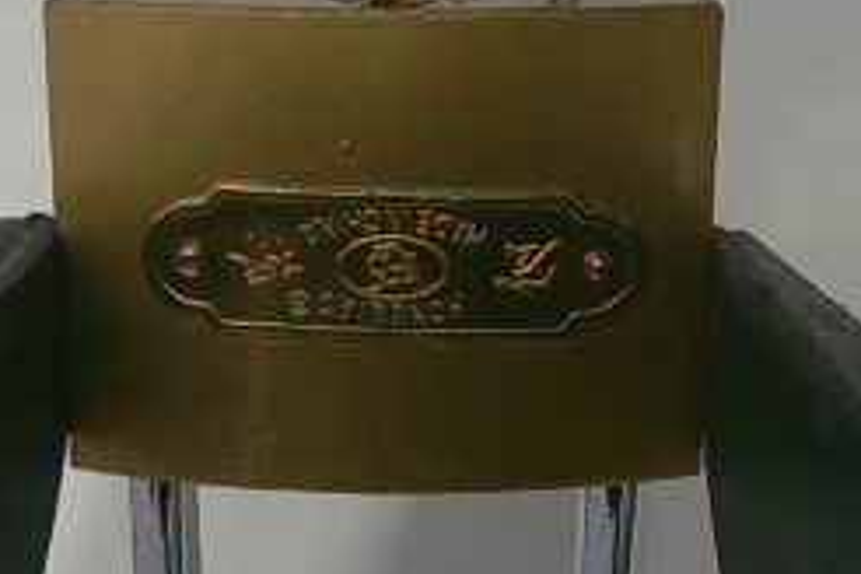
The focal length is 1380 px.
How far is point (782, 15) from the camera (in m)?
0.269
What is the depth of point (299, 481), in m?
0.139
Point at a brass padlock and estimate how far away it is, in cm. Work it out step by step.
Position in the image: (390, 250)
Edge pixels: (61, 241), (708, 241)
Size in the image = 708 − 61 = 647 px
Physical size ≈ 6.5 cm
Distance = focal length × physical size ÷ size in the image = 1380 × 6.5 ÷ 647 = 13.9 cm
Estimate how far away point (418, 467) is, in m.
0.139
